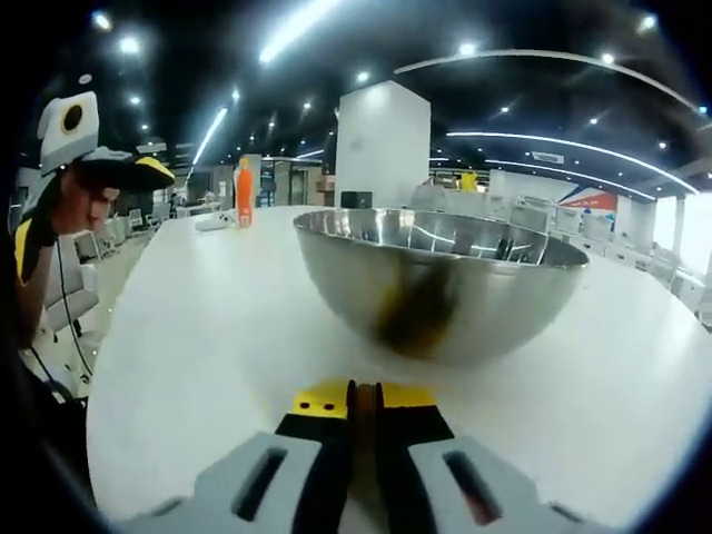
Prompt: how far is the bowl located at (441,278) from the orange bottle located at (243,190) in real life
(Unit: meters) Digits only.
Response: 0.755

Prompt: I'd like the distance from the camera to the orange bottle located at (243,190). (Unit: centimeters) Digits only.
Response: 64.5

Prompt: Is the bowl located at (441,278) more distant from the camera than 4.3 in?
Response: no

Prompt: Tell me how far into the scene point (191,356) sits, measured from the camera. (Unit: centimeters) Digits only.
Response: 12.7

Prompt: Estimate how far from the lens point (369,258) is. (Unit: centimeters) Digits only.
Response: 8.0

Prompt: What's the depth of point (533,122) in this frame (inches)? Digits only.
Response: 117.5

